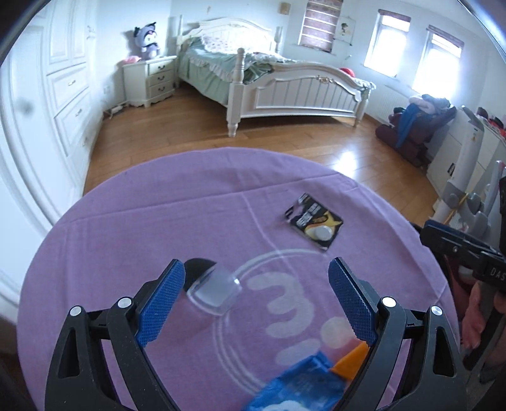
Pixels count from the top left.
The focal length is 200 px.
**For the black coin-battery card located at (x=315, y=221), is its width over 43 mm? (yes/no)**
Yes.

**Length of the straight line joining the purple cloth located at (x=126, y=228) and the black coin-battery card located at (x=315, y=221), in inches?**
8

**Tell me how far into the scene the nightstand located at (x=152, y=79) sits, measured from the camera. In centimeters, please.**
168

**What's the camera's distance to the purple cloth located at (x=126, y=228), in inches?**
7

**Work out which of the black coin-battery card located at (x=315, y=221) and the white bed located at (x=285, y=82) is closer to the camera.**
black coin-battery card

